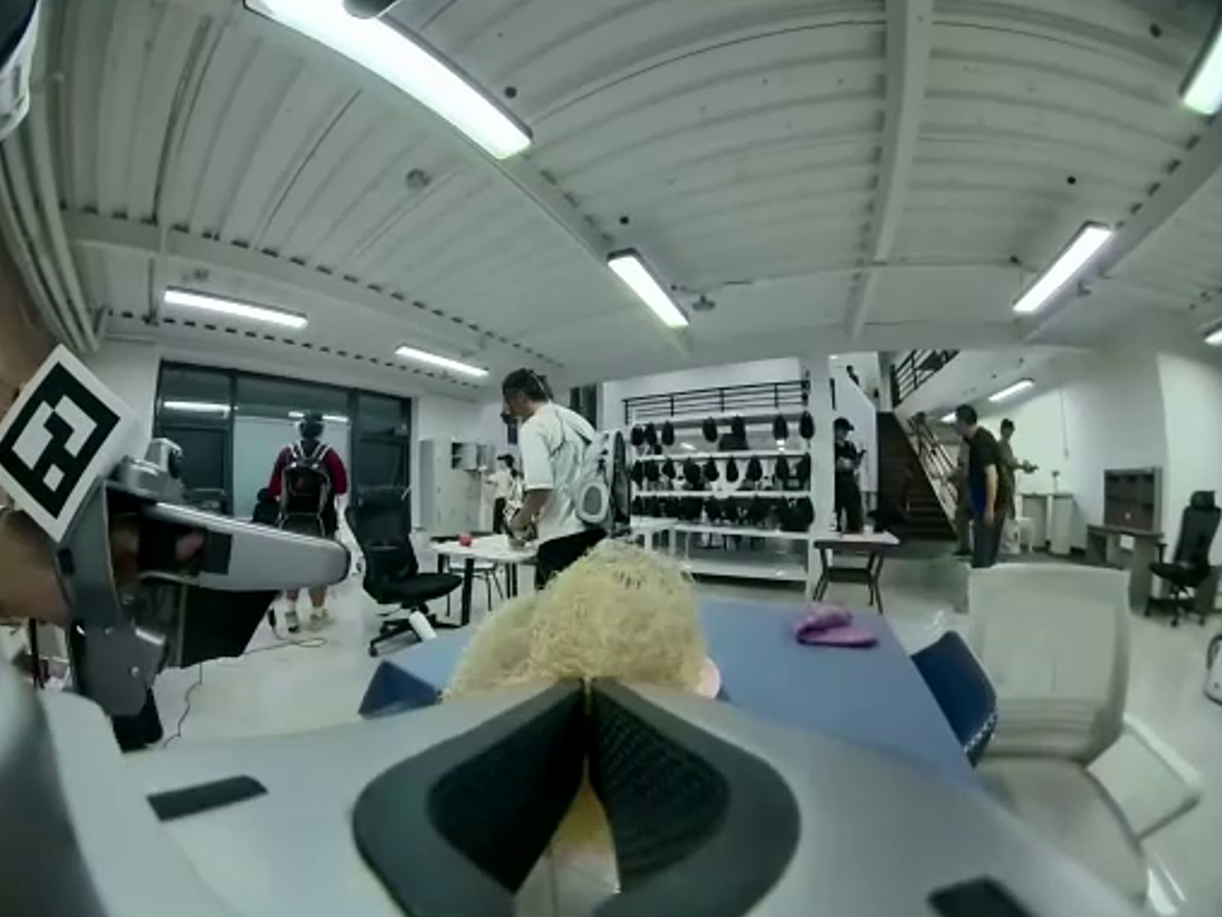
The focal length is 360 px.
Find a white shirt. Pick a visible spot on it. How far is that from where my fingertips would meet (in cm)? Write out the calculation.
Where the fingertips would meet: at (568, 670), depth ≈ 10.7 cm
White shirt: at (554, 441), depth ≈ 144.7 cm
Ahead = object depth − fingertip depth = 144.7 − 10.7 = 134.0 cm
Right of the fingertips ≈ -13.9 cm
Down from the fingertips ≈ -29.2 cm
Straight-line distance = √(ahead² + right² + down²) = √(134.0² + (-13.9)² + (-29.2)²) = 137.8 cm
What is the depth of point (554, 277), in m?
2.651
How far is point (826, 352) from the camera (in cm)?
316.7
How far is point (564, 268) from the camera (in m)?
2.518
